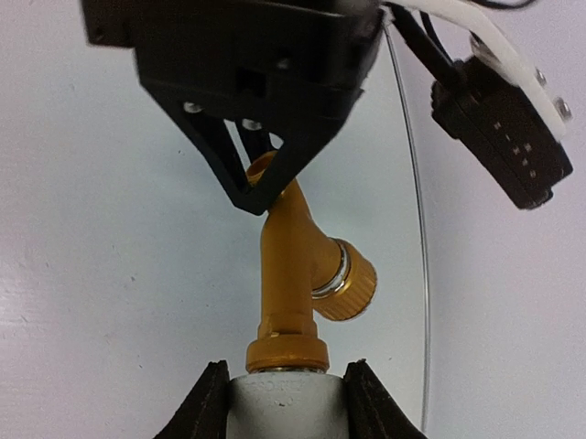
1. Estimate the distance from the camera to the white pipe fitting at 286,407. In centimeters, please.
7.5 centimetres
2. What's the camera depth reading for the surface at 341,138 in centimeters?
39.4 centimetres
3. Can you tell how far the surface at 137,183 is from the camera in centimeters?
23.7 centimetres
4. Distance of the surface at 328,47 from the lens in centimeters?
4.8 centimetres
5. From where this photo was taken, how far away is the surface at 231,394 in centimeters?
8.4 centimetres
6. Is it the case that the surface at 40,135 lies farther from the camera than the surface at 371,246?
no
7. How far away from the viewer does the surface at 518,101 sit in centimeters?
6.2 centimetres
